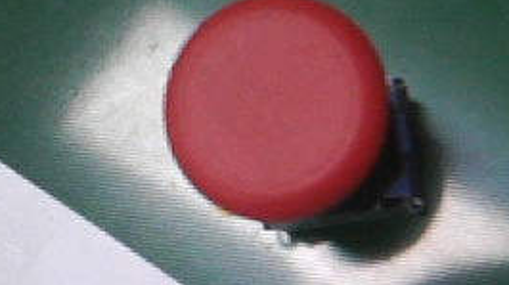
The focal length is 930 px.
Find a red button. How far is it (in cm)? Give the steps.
Location: (280, 87)
Opposite edges: (167, 109), (387, 109)
Size in the image = 387 − 167 = 220 px
Real size ≈ 3.5 cm
Depth = focal length × real size ÷ size in the image = 930 × 3.5 ÷ 220 = 14.8 cm
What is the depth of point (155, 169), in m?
0.228
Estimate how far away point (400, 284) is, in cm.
21.8
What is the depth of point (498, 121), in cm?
21.9
